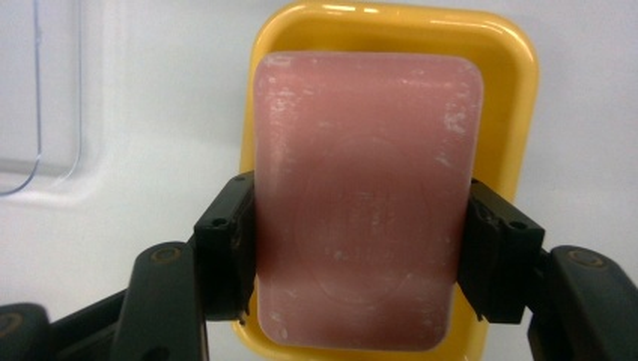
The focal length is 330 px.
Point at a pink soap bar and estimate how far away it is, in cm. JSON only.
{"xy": [366, 116], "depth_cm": 6.4}
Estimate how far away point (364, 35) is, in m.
0.11
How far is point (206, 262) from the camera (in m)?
0.07
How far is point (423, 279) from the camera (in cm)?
7.2
